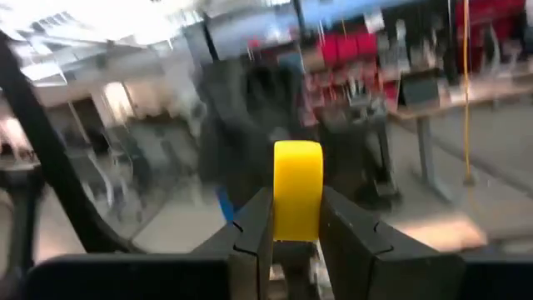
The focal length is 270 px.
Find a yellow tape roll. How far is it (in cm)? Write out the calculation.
Location: (298, 162)
Edge pixels: (298, 141), (298, 240)
Span in the image = 240 - 141 = 99 px
Physical span ≈ 3.7 cm
Distance = focal length × physical span / span in the image = 270 × 3.7 / 99 = 10.1 cm
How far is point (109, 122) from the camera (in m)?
4.283
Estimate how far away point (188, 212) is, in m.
3.062
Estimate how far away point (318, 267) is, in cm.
53.4
